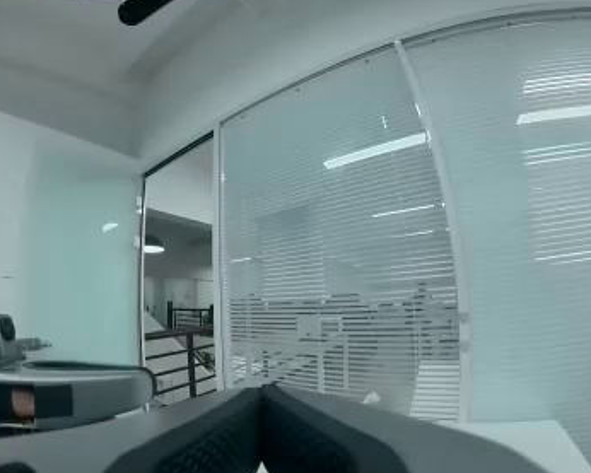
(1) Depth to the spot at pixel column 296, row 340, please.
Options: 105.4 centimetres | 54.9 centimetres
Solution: 105.4 centimetres
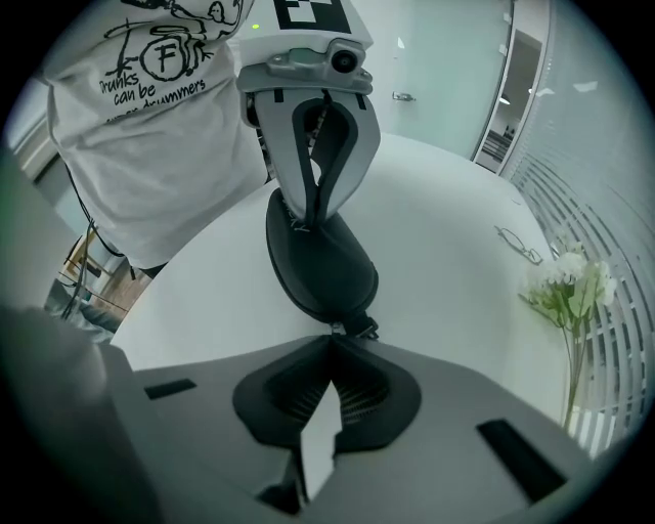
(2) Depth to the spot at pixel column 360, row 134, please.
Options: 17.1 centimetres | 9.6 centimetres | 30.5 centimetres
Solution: 9.6 centimetres
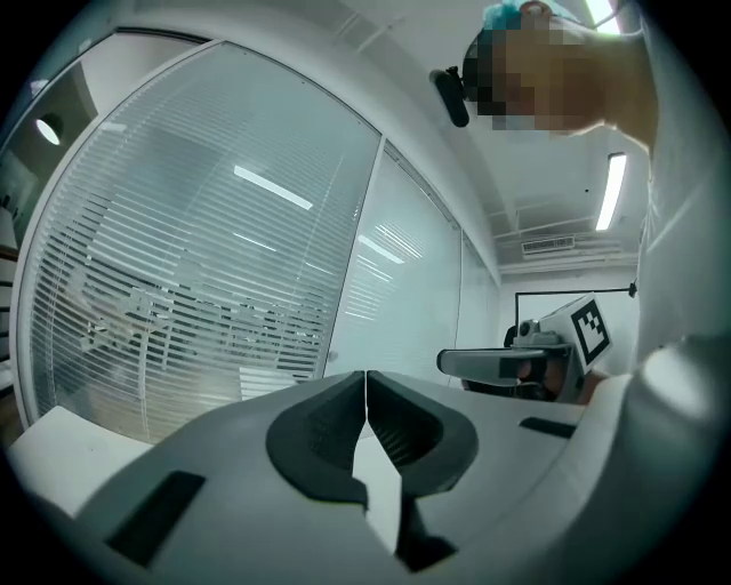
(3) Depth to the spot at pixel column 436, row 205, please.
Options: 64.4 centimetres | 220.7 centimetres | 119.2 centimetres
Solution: 119.2 centimetres
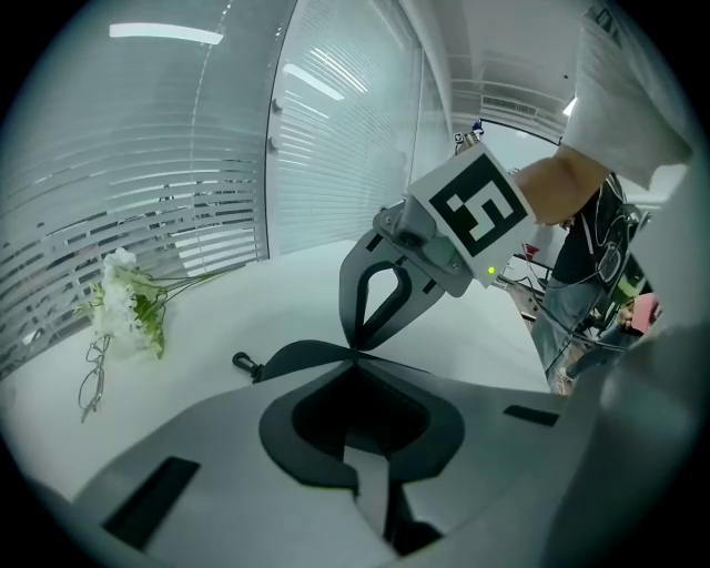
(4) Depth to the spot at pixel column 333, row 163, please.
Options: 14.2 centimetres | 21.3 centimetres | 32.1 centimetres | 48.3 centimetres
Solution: 48.3 centimetres
